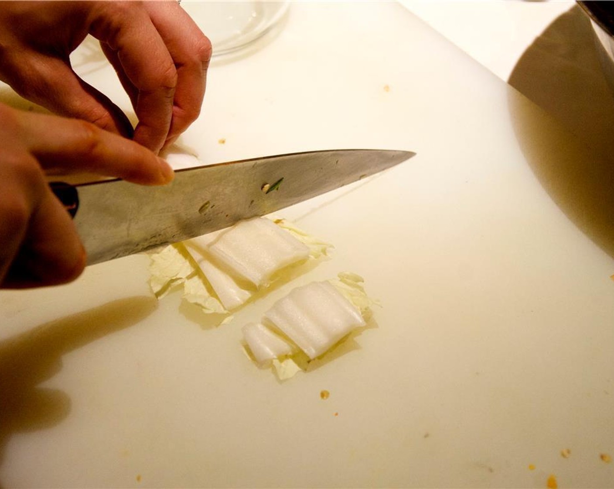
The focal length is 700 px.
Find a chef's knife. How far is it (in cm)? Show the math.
Location: (209, 198)
Opposite edges: (76, 225), (412, 154)
Size in the image = √((412 - 76)² + (225 - 154)²) = 343 px
Actual size ≈ 18.8 cm
Depth = focal length · actual size / size in the image = 700 · 18.8 / 343 = 38.4 cm
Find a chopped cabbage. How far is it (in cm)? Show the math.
Location: (231, 262)
Opposite edges: (150, 284), (329, 245)
Size in the image = √((329 - 150)² + (284 - 245)²) = 183 px
Actual size ≈ 10.8 cm
Depth = focal length · actual size / size in the image = 700 · 10.8 / 183 = 41.3 cm
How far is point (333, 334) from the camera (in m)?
0.383
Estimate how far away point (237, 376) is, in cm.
39.2
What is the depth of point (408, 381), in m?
0.387
